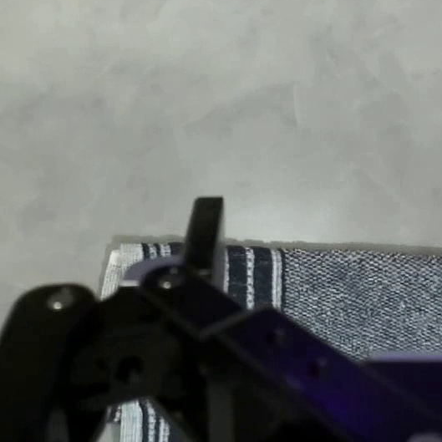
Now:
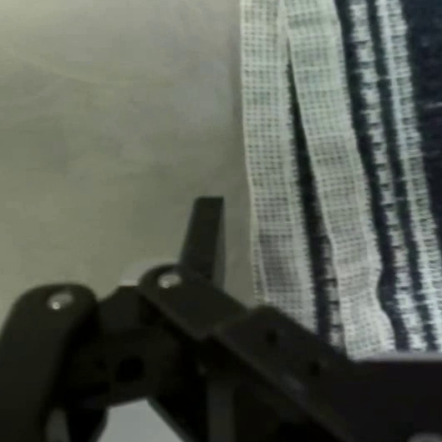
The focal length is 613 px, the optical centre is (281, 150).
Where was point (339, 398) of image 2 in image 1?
on the gripper
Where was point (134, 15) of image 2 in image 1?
[60, 260]
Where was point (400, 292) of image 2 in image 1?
hidden
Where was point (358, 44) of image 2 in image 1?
hidden
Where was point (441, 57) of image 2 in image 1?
hidden
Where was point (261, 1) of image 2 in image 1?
[117, 263]
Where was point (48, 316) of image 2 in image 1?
on the gripper
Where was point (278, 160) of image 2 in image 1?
hidden
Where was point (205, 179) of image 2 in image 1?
hidden
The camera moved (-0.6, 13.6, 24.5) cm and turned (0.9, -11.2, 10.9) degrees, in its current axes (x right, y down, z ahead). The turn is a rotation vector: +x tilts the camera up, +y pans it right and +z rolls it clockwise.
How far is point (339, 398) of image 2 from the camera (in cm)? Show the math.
Same point in image 1: it moves with the camera, so can't triangulate
Depth ~ 7.8 cm
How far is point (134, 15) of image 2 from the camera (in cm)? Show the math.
Same point in image 1: (60, 260)
Lens distortion: small
Without the rotation = (60, 260) rotated by (-0.9, 11.2, -10.9) degrees = (211, 292)
Shift in y = 292 - 15 = 277 px
Pixels from centre = 292 - 150 = 142 px
Depth = (focal length * move down - pixels from centre * move ahead) / shift = (613 * 13.6 - 142 * 24.5) / 277 = (8336.8 - 3479) / 277 = 4857.8 / 277 = 17.5 cm
